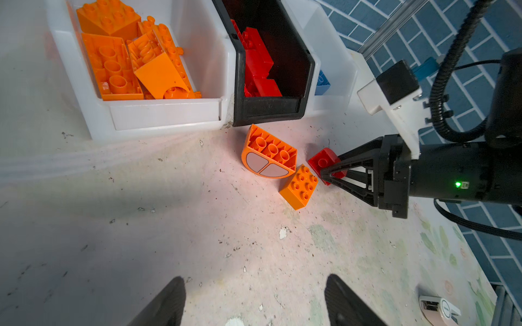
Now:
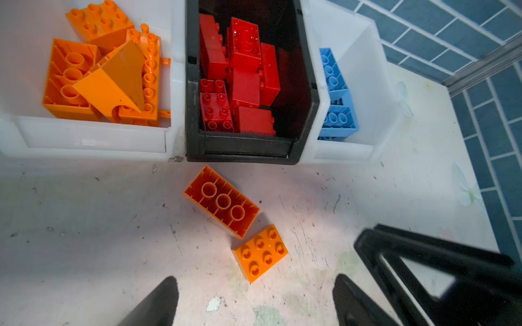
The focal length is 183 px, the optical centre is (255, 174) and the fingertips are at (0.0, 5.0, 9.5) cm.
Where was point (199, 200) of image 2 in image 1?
[259, 151]
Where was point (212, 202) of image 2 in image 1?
[267, 150]
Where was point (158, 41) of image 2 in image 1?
[169, 31]
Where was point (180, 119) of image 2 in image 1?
[232, 87]
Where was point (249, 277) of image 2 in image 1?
[304, 201]
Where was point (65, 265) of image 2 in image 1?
[167, 234]
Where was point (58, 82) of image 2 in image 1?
[103, 75]
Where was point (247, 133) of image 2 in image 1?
[269, 97]
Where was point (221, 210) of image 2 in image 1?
[274, 155]
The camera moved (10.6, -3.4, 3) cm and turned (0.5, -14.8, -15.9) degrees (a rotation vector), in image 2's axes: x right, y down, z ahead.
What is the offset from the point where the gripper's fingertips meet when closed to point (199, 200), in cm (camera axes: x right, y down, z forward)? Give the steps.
Match in image 1: (259, 151)
Lens distortion: small
Corrected for the turn = (259, 151) rotated by (-0.5, 14.8, 15.9) degrees = (313, 160)
Parallax in x = 313 - 199 = 114 px
Pixels from centre = 313 - 255 = 58 px
Depth = (focal length * move right - pixels from centre * move ahead) / parallax = (183 * 10.6 - 58 * 3) / 114 = (1939.8 - 174) / 114 = 1765.8 / 114 = 15.5 cm
Right of the camera = (x - centre x) * depth / focal length = (199 - 255) * 15.5 / 183 = -4.7 cm
Down from the camera = (y - centre y) * depth / focal length = (200 - 174) * 15.5 / 183 = 2.2 cm
From the fingertips = (right, down, depth) - fingertips = (-4.7, 2.2, 15.5) - (0.0, 5.0, 9.5) = (-4.7, -2.8, 6.0) cm
Between the fingers? no
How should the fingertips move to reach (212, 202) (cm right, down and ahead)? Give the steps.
Match in image 1: (267, 150)
Lens distortion: small
Corrected for the turn = (267, 150) rotated by (-0.5, 14.8, 15.9) degrees = (322, 162)
Parallax in x = 322 - 212 = 110 px
Pixels from centre = 322 - 255 = 67 px
Depth = (focal length * move right - pixels from centre * move ahead) / parallax = (183 * 10.6 - 67 * 3) / 110 = (1939.8 - 201) / 110 = 1738.8 / 110 = 15.8 cm
Right of the camera = (x - centre x) * depth / focal length = (212 - 255) * 15.8 / 183 = -3.7 cm
Down from the camera = (y - centre y) * depth / focal length = (202 - 174) * 15.8 / 183 = 2.4 cm
From the fingertips = (right, down, depth) - fingertips = (-3.7, 2.4, 15.8) - (0.0, 5.0, 9.5) = (-3.7, -2.6, 6.3) cm
Between the fingers? no
